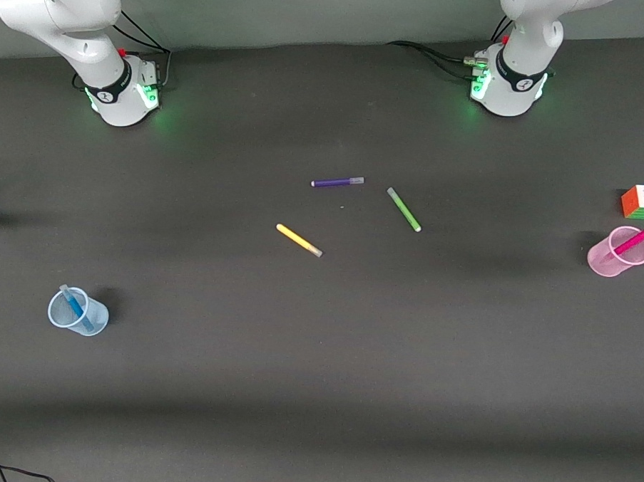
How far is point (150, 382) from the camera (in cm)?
102.5
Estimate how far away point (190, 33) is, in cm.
132.3
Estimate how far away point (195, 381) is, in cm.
102.4
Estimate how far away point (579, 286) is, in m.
1.057
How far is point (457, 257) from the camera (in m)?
1.095
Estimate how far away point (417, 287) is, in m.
1.075
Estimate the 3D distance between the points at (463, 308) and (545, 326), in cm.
17.7
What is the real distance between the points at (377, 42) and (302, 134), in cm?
38.3
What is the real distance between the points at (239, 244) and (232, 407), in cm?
37.9
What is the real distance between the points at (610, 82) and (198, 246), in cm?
117.8
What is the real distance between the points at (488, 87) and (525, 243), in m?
0.414
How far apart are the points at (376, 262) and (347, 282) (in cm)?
8.6
